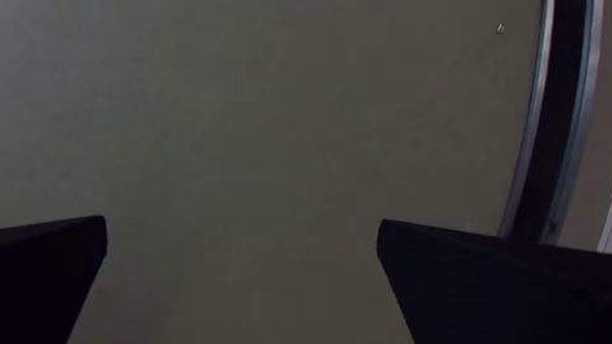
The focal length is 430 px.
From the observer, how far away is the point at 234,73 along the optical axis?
17.48 inches

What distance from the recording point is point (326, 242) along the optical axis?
50.3 centimetres

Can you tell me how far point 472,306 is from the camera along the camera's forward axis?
74 mm

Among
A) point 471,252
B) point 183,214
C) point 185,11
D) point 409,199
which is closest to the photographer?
point 471,252

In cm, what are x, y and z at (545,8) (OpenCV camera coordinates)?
(33.1, -20.5, 48.8)

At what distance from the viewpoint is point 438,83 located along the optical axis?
48.6 cm

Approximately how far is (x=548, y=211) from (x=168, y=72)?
531 millimetres

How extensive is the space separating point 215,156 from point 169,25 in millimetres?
150

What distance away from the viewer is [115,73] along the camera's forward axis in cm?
42.2

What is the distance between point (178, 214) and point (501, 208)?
0.41 meters

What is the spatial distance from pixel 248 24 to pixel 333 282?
1.036 ft

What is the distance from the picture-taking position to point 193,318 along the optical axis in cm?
49.8

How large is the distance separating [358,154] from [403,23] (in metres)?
0.16

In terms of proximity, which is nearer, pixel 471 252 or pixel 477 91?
pixel 471 252

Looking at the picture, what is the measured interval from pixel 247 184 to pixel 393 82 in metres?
0.20

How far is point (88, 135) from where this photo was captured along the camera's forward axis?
431mm

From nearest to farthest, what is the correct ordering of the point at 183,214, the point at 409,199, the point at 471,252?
the point at 471,252 → the point at 183,214 → the point at 409,199

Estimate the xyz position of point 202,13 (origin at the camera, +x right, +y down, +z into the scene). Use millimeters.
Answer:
(-107, -167, 424)

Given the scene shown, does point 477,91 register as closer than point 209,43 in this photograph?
No

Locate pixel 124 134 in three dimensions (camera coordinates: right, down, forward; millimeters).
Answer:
(-196, -39, 437)

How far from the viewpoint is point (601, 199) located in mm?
556

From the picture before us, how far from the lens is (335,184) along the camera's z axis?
0.49 m
